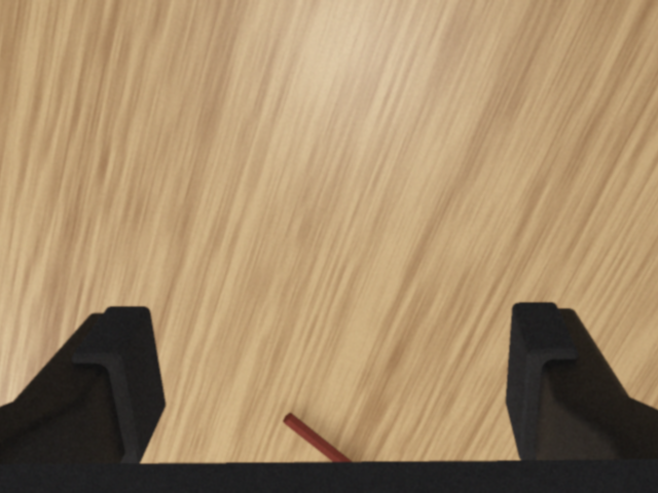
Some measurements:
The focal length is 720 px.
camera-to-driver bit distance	28.2 cm
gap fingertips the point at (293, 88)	12.3 cm
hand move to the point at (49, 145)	Left by 10.0 cm, up by 0.4 cm and forward by 11.8 cm
